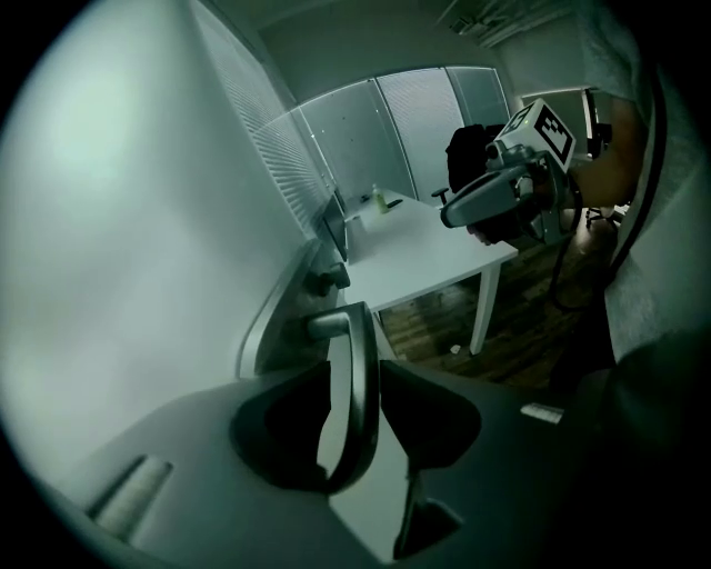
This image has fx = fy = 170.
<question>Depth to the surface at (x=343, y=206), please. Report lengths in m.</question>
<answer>1.871 m from the camera.</answer>
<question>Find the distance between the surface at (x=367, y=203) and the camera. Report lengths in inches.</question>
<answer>The depth is 62.9 in.</answer>
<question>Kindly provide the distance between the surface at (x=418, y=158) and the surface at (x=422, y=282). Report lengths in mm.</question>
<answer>Roughly 2560 mm in a straight line.</answer>
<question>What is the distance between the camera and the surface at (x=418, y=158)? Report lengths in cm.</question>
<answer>That's 209.7 cm.</answer>
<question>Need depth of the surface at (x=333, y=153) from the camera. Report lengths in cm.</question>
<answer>The camera is 204.8 cm from the surface at (x=333, y=153).</answer>
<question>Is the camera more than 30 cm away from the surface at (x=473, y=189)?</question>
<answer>Nope.</answer>
